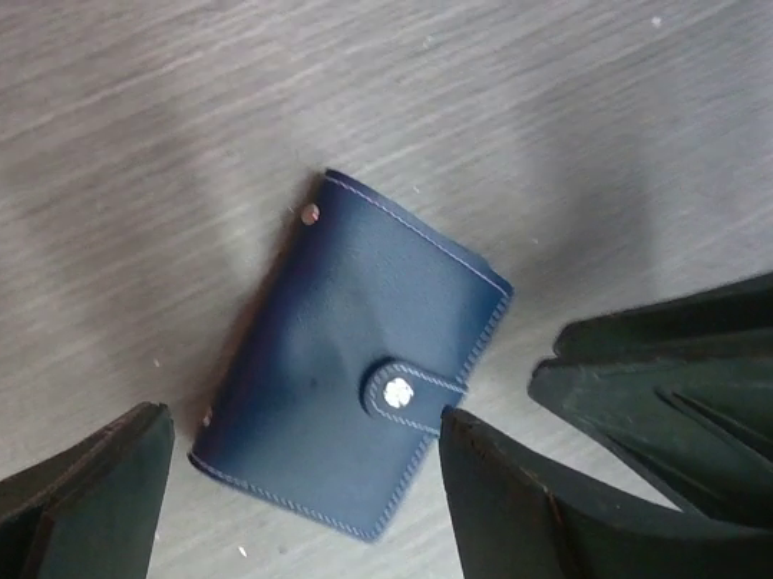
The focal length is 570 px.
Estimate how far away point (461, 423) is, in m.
0.128
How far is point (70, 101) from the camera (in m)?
0.163
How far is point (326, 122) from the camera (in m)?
0.183
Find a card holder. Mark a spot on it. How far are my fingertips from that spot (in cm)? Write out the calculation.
Where the fingertips would meet: pixel (302, 416), depth ≈ 14.9 cm
Card holder: pixel (373, 326), depth ≈ 18.3 cm
Ahead = object depth − fingertip depth = 18.3 − 14.9 = 3.4 cm
Right of the fingertips ≈ 2.2 cm
Down from the fingertips ≈ -2.5 cm
Straight-line distance = √(ahead² + right² + down²) = √(3.4² + 2.2² + (-2.5)²) = 4.8 cm
